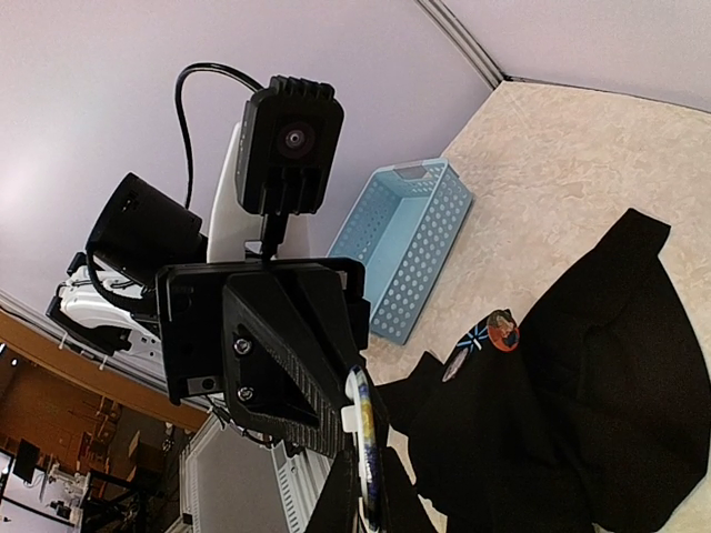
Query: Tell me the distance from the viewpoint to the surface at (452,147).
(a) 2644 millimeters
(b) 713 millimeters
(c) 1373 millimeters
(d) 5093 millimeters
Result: b
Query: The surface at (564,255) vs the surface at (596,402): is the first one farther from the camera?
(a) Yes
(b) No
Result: a
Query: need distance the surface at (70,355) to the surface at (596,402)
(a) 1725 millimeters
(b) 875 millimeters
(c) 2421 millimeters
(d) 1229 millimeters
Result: a
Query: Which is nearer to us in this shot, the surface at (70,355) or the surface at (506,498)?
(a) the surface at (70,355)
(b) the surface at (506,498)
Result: b
